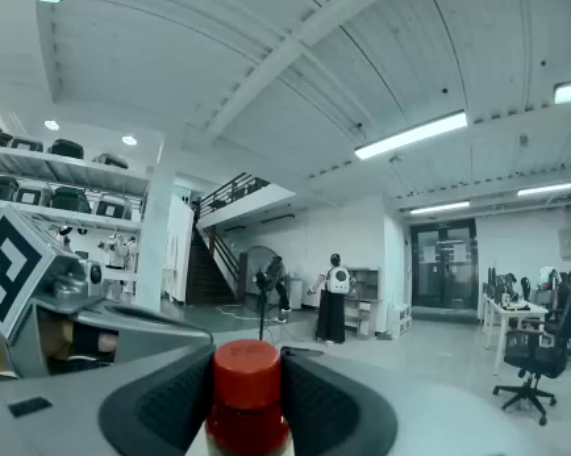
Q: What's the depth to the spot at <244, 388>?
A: About 0.07 m.
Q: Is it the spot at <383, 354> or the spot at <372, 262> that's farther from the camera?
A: Farther: the spot at <372, 262>
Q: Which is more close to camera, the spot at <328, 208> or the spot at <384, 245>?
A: The spot at <384, 245> is nearer the lens.
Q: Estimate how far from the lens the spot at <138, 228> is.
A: Roughly 1.35 m from the viewpoint.
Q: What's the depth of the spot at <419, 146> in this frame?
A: Its depth is about 2.63 m.
